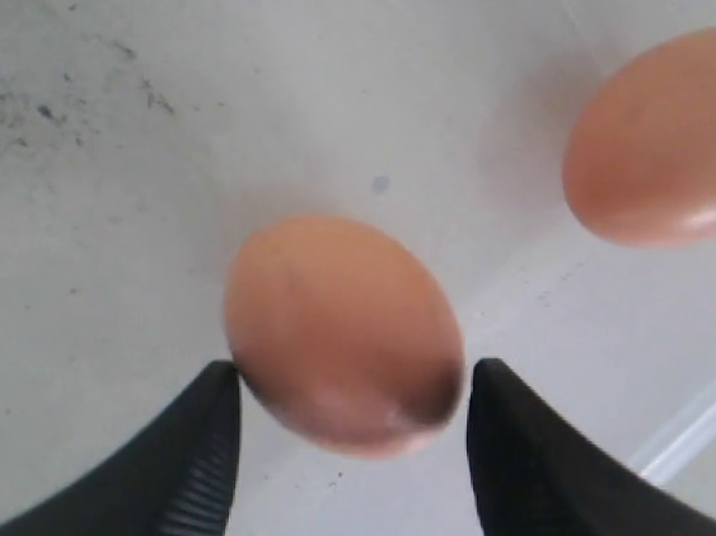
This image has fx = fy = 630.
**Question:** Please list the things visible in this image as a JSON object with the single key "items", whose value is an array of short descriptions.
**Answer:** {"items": ["brown egg between the gripper fingers", "brown egg at the right edge", "two dark gripper fingers", "pale surface with dark specks"]}

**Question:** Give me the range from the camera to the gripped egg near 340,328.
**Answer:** The depth is 106mm.

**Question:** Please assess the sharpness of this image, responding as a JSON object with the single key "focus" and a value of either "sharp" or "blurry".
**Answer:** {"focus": "blurry"}

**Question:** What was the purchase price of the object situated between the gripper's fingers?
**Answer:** The photo does not show what that object cost, so its price cannot be determined.

